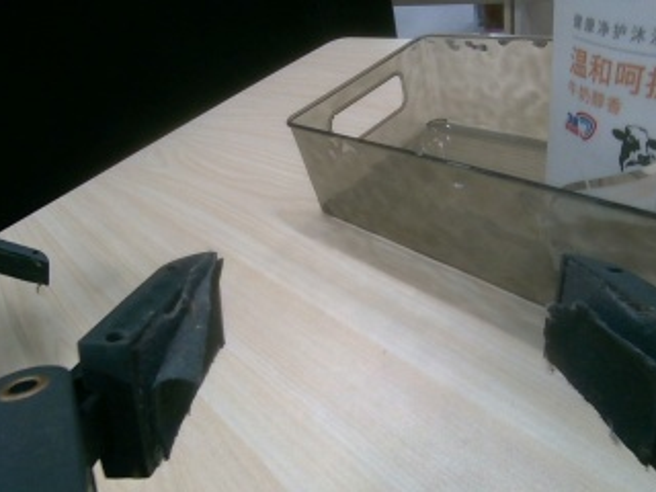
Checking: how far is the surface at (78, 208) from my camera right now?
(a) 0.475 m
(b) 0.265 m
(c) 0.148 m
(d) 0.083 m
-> a
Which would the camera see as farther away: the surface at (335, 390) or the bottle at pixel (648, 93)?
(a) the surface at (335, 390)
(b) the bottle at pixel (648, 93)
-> a
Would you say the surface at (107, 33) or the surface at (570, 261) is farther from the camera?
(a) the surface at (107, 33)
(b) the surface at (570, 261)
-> a
